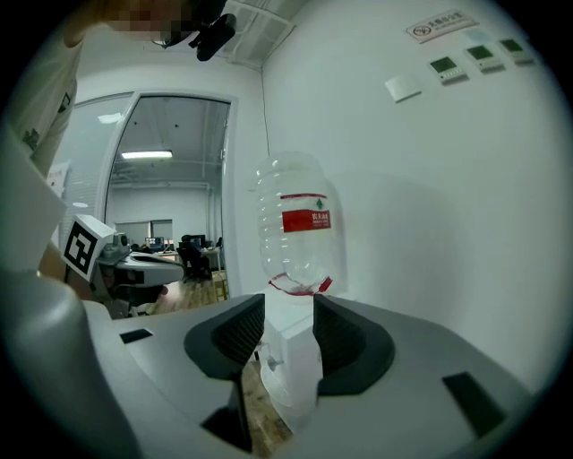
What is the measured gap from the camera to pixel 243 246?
0.960 m

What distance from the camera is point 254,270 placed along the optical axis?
98.4 centimetres

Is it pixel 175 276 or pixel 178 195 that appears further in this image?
pixel 178 195

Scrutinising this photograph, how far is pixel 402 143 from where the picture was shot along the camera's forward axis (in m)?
0.266

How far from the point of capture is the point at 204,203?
154.98 inches

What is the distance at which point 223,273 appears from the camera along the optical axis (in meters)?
2.170

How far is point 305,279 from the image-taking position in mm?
408

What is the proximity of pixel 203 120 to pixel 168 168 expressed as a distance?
74.10 inches

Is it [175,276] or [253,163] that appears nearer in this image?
[175,276]

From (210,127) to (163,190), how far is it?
8.772ft

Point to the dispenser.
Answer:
(291, 364)

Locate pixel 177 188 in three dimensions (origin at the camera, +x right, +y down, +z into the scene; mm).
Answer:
(-3487, -1349, 3544)

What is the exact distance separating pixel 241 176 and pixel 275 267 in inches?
32.32

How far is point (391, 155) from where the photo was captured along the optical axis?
0.978 feet

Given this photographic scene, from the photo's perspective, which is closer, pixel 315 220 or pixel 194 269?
pixel 315 220

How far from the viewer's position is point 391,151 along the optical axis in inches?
11.62

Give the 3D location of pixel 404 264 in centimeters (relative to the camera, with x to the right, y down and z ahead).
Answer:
(31.5, 9.1, 29.5)

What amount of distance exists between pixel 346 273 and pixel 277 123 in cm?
97.6
